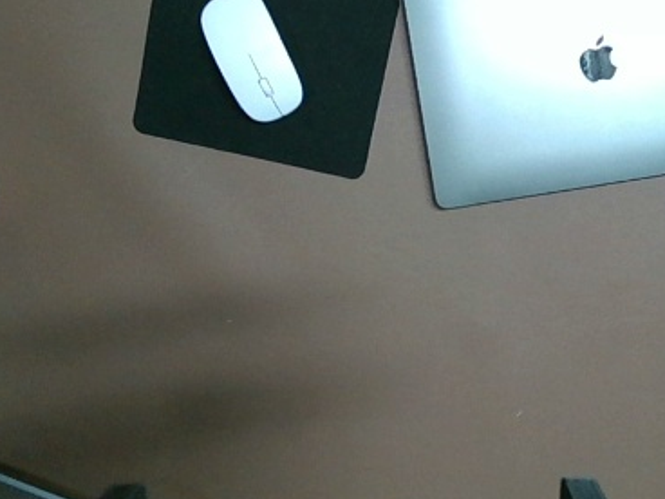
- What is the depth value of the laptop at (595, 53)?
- 0.565 meters
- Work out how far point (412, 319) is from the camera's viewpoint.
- 0.632 meters
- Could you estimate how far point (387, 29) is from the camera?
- 0.588 meters
